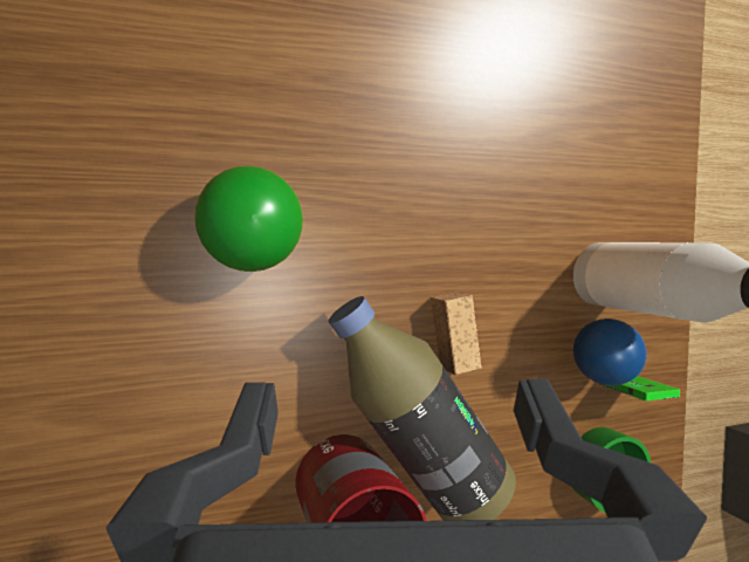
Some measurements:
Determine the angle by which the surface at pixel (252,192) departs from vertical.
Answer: 64 degrees
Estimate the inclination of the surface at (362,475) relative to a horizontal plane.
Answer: 89 degrees
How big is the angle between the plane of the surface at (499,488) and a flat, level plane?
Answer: 19 degrees
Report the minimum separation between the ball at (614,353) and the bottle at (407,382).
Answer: 10.2 cm
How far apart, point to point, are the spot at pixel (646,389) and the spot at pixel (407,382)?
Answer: 23.0 cm
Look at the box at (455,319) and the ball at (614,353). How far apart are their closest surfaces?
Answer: 9.4 cm
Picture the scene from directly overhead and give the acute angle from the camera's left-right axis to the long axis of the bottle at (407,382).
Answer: 55 degrees
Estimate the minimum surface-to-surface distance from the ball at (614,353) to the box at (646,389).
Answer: 0.7 cm
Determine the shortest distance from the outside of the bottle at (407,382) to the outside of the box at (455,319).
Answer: 0.7 cm
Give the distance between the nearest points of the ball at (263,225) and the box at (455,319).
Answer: 12.1 cm
